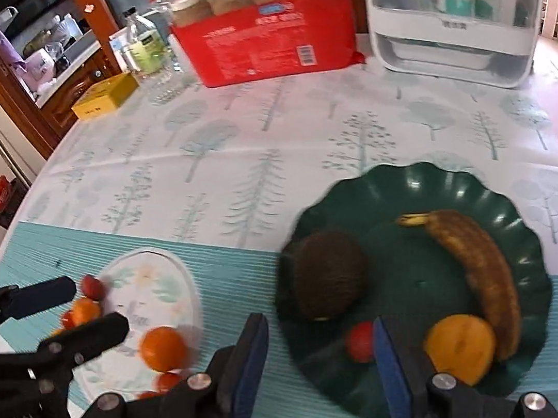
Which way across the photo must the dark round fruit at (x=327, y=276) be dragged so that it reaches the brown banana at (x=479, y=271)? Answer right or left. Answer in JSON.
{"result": "right"}

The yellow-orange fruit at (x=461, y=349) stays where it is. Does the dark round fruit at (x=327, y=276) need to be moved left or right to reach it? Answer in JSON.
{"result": "right"}

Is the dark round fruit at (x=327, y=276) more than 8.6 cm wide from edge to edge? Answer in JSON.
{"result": false}

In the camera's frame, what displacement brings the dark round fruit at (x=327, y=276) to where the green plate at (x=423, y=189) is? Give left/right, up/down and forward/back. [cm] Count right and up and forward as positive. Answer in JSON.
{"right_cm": 9.5, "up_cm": 7.6, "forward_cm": 6.7}

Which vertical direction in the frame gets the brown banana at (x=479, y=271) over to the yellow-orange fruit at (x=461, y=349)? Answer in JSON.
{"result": "down"}

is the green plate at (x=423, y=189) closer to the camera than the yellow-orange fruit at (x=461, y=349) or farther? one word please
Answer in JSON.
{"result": "farther"}

